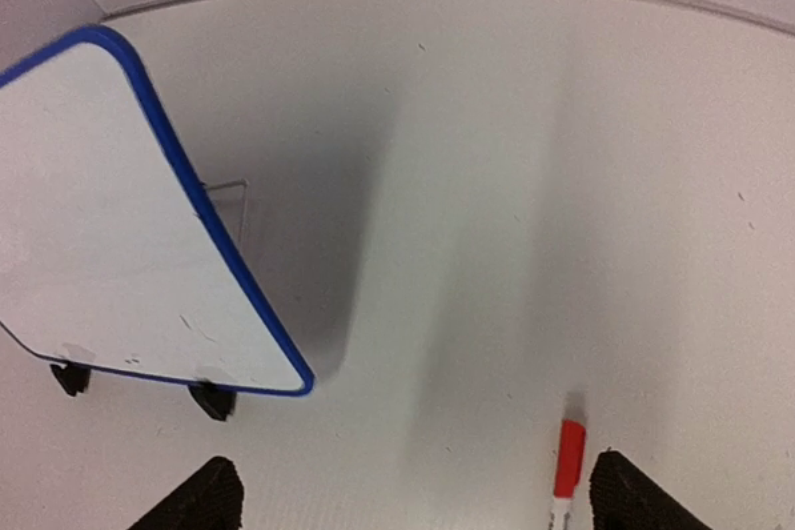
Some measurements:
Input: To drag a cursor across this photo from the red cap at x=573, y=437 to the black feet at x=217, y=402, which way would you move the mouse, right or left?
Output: left
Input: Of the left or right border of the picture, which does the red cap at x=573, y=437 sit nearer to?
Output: right
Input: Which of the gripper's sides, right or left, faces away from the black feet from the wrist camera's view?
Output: right
